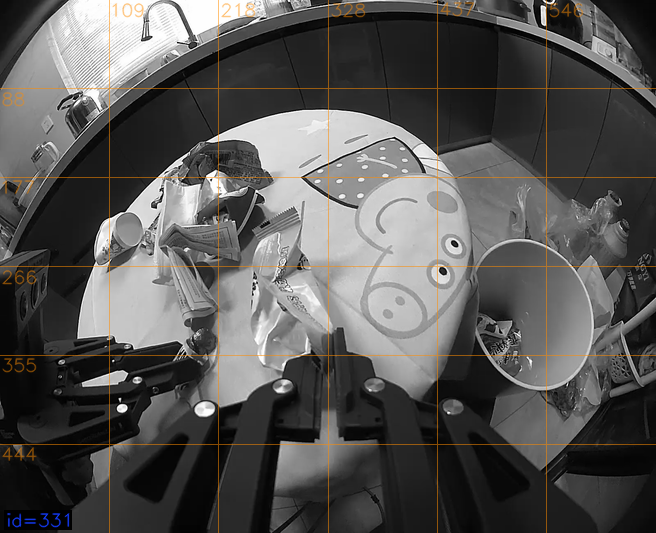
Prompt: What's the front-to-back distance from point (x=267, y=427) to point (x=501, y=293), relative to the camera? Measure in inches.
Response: 11.4 inches

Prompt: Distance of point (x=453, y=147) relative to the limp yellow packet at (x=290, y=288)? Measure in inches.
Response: 53.8 inches

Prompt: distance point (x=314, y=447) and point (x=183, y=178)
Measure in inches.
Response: 11.6 inches

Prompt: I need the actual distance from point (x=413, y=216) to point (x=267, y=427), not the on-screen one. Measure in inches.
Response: 7.3 inches

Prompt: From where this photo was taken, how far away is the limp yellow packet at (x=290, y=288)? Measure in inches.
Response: 5.7 inches

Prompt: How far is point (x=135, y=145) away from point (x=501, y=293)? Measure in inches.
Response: 44.3 inches

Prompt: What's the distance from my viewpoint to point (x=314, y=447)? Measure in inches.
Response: 4.9 inches

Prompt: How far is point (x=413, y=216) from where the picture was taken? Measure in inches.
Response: 7.8 inches

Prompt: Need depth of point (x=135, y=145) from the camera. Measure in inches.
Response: 24.1 inches

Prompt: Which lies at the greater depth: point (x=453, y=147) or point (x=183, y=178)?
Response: Point (x=453, y=147)

